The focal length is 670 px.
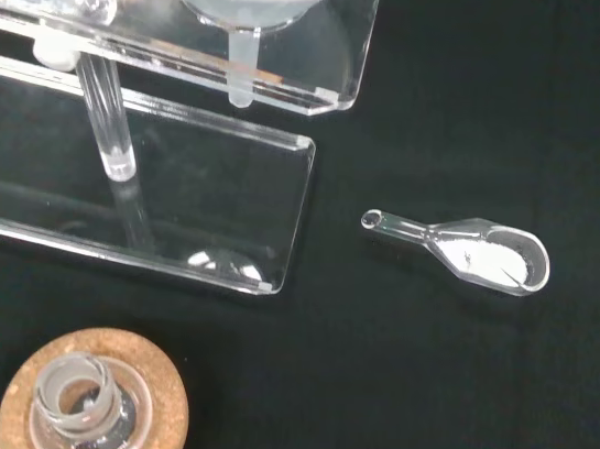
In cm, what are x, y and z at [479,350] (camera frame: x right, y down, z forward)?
(9.5, 6.7, 35.8)

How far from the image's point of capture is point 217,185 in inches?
14.57

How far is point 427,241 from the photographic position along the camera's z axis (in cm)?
37.0

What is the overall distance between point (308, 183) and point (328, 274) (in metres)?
0.05

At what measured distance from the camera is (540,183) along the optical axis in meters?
0.40

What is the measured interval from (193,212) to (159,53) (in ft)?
0.57

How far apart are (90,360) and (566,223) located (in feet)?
0.91

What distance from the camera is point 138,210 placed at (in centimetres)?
35.9

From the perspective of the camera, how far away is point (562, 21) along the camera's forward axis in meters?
0.45

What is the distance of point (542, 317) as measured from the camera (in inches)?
14.53

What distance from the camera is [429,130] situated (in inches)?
15.87

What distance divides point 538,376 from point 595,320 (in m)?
0.05

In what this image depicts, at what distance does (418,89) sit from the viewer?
0.41 meters

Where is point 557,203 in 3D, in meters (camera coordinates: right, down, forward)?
(0.153, -0.013, 0.397)

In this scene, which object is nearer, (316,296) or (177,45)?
(177,45)

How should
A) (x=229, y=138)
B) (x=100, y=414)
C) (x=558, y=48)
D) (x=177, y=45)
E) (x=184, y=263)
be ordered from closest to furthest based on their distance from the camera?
(x=177, y=45) → (x=100, y=414) → (x=184, y=263) → (x=229, y=138) → (x=558, y=48)

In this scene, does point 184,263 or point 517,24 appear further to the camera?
point 517,24

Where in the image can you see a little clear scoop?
[468, 255]
